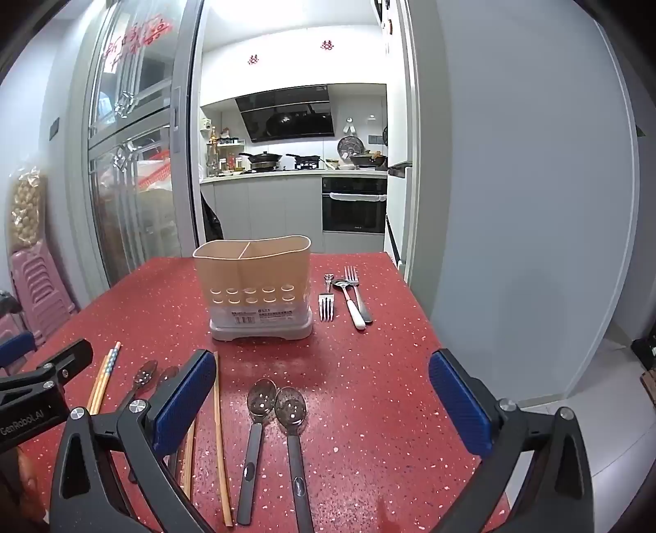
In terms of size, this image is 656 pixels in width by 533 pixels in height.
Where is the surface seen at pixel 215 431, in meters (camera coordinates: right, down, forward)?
(-0.106, 0.152, 0.205)

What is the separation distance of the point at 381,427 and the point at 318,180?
1.94 metres

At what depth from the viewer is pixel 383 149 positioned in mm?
2118

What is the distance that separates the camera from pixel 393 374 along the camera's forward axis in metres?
0.28

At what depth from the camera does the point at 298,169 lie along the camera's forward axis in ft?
6.99

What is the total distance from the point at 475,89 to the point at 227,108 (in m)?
2.57

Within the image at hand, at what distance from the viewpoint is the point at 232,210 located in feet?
7.08

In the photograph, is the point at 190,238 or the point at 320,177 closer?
the point at 190,238

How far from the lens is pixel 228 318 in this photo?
331 millimetres

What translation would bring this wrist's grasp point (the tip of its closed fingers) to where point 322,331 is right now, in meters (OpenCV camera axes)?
(0.001, 0.039, 0.240)

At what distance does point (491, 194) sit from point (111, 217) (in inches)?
51.40

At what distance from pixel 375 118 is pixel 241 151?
1.40 m

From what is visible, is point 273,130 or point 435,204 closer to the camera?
point 435,204

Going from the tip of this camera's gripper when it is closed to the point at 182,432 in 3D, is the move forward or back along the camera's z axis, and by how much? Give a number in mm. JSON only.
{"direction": "back", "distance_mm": 61}

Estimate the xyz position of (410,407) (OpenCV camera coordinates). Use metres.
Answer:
(0.095, 0.135, 0.232)

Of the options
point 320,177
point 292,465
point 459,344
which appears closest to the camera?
point 292,465

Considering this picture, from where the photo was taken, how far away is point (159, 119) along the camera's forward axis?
1.820ft

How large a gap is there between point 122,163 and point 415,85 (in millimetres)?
979

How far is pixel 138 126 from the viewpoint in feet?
1.88

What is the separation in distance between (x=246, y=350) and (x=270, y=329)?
46mm

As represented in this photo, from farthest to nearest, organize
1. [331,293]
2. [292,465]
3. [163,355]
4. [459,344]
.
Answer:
1. [459,344]
2. [331,293]
3. [163,355]
4. [292,465]

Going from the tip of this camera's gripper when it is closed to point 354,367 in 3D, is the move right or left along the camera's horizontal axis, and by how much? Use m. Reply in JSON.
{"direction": "right", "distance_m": 0.040}

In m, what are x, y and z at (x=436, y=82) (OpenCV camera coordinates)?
(0.237, -0.407, 0.357)

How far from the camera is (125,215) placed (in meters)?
0.73

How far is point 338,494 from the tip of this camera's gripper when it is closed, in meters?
0.14

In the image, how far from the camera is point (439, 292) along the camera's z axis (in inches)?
21.67

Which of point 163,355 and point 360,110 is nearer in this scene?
point 163,355
